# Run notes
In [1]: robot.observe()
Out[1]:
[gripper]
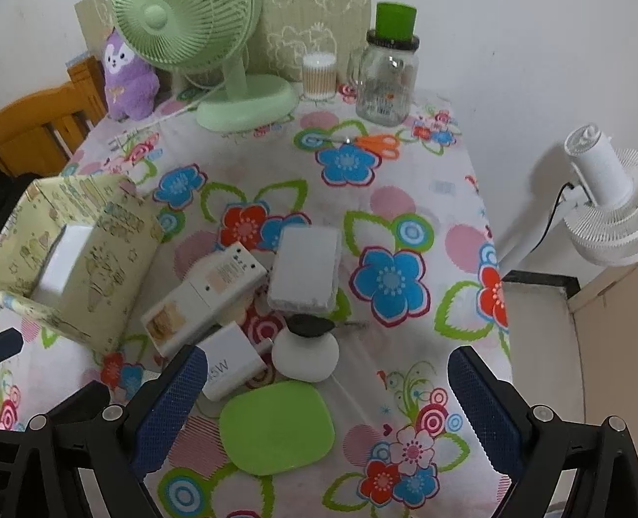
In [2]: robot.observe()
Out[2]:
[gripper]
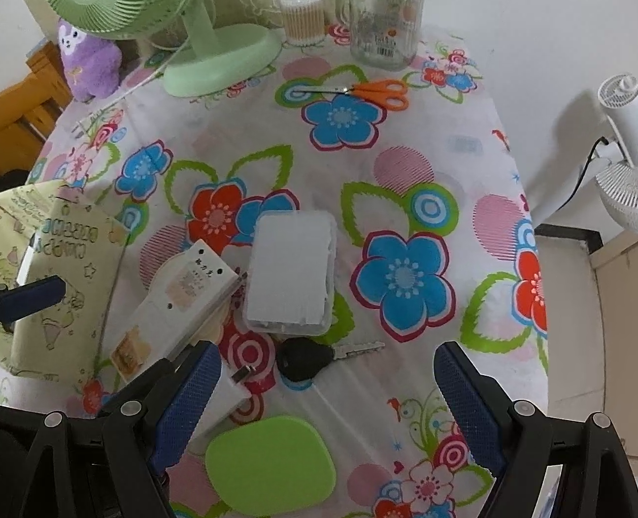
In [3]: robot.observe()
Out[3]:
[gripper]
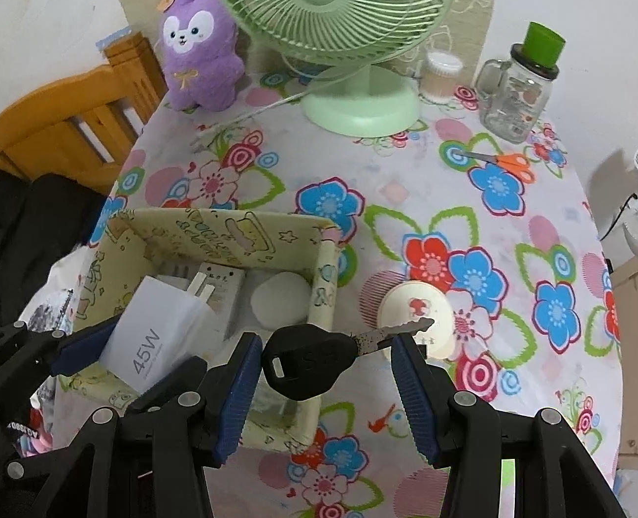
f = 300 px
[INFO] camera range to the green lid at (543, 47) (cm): 22.2
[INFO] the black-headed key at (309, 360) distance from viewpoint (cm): 11.6
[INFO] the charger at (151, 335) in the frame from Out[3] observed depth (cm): 12.5
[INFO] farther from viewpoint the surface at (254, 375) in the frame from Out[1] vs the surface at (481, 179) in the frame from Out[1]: surface at (481, 179) in the frame from Out[1]
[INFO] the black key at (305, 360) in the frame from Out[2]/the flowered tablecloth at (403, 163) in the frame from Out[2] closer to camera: black key
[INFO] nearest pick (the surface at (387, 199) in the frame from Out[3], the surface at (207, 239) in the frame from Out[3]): surface at (207, 239) in the frame from Out[3]
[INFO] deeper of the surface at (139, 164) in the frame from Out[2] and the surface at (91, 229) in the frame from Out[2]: surface at (139, 164) in the frame from Out[2]
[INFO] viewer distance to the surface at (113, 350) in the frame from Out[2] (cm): 18.6
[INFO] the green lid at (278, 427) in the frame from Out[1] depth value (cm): 21.6
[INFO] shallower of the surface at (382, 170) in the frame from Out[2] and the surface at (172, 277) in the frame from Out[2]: surface at (172, 277) in the frame from Out[2]
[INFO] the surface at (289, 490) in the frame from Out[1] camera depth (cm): 19.2
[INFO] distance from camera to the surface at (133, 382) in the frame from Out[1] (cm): 23.5
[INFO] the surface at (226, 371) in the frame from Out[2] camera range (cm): 19.0
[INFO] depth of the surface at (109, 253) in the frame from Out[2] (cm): 22.8
